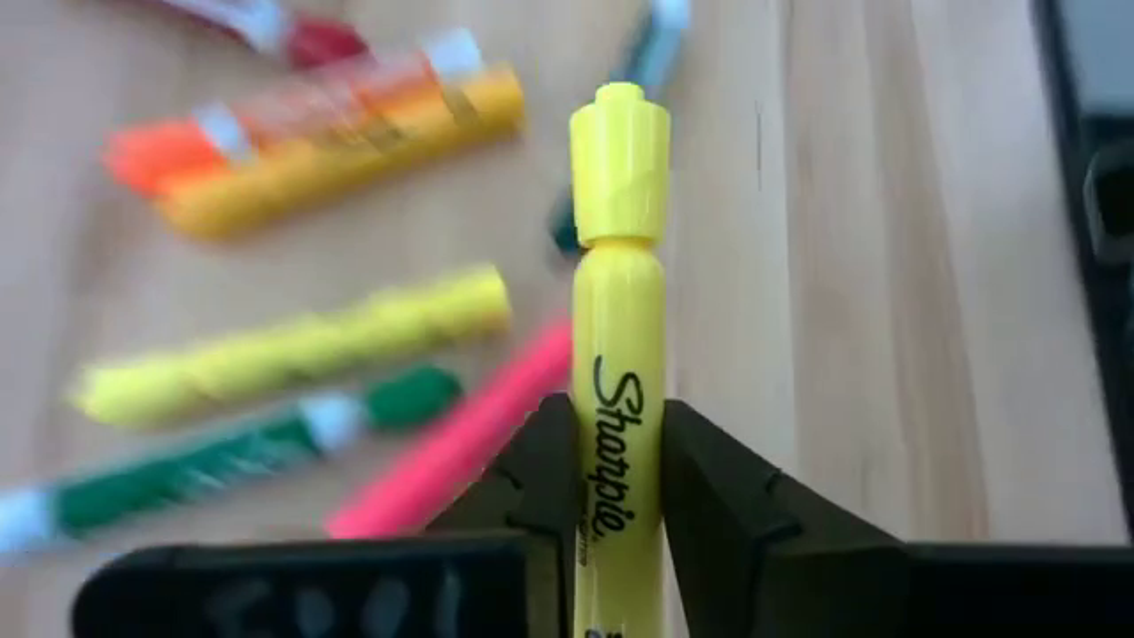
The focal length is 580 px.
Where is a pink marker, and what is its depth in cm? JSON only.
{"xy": [415, 490], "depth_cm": 16.7}
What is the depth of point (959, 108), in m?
0.262
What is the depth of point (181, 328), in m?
0.178
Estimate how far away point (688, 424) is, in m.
0.092
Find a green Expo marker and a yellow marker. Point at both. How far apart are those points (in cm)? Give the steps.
Green Expo marker: at (54, 513), depth: about 14.7 cm
Yellow marker: at (621, 126), depth: about 9.2 cm
Gap across the image: about 16.3 cm
Depth gap = 14.7 - 9.2 = 5.5 cm
Total distance = sqrt(gap across the image^2 + depth gap^2) = sqrt(16.3^2 + 5.5^2) = 17.2 cm
